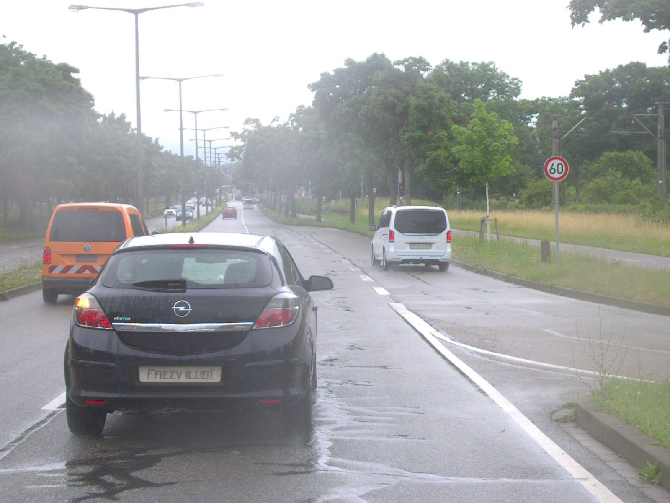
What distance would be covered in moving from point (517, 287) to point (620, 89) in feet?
17.1

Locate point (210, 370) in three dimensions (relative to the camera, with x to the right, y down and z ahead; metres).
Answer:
(-0.76, 0.73, 8.82)

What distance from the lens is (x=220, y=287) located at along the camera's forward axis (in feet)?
28.9

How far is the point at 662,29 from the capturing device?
1139 inches

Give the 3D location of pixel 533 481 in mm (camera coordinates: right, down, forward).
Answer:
(1158, 1330, 8363)

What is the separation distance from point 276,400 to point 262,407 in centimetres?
11

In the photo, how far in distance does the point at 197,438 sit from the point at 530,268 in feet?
93.3

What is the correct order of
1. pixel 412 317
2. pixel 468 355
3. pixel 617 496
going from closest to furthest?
pixel 617 496 < pixel 468 355 < pixel 412 317

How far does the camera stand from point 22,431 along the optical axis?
1030 cm

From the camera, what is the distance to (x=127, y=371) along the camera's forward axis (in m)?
8.88

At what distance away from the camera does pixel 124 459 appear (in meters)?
8.84

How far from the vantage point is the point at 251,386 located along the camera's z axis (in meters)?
8.86

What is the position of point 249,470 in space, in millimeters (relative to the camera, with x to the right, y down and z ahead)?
(-517, 1319, 8720)

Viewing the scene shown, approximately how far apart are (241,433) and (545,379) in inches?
211

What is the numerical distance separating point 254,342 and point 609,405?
3.13m

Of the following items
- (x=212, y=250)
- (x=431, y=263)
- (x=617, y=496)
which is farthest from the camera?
(x=431, y=263)

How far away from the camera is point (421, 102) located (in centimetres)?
7253

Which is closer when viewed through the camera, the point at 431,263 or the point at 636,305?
the point at 636,305

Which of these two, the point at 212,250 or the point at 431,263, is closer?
the point at 212,250

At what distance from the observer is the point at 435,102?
6151 cm

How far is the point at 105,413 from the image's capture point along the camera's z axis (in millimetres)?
8821

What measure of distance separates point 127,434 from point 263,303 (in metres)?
1.19

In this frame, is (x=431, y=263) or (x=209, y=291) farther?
(x=431, y=263)
